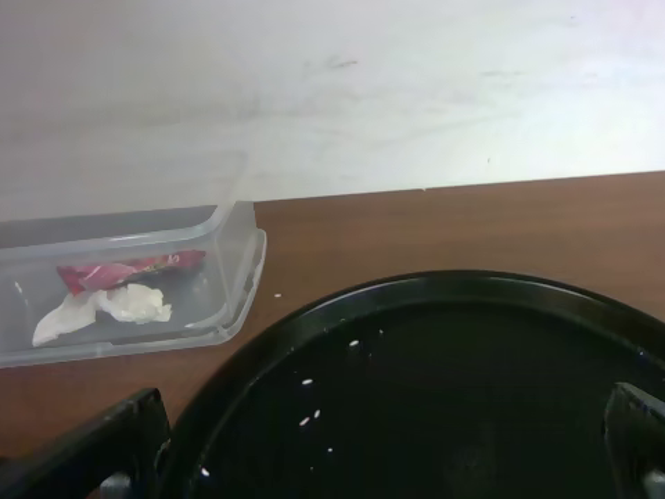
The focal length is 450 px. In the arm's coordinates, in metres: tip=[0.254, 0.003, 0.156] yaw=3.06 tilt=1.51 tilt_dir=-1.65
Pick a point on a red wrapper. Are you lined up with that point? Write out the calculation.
Red wrapper: at (87, 277)
Where the gripper would land if lowered straight down: below the image
Gap right in the image ≈ -0.261 m
Gap up in the image ≈ 0.249 m
Image right, in the arm's axes = (cos(yaw), sin(yaw)) = (cos(3.06), sin(3.06)) = (-0.997, 0.082)
Image up, in the arm's axes = (-sin(yaw), cos(yaw)) = (-0.082, -0.997)
Move = gap right × image right + gap up × image up = -0.261 × (-0.997, 0.082) + 0.249 × (-0.082, -0.997) = (0.240, -0.270) m
New position = tip + move = (0.254, 0.003) + (0.240, -0.270) = (0.494, -0.267) m
Distance to move = √(0.240² + (-0.270)²) = 0.361 m
Lined up (within 0.02 m)? 0.361 ≥ 0.02, so no
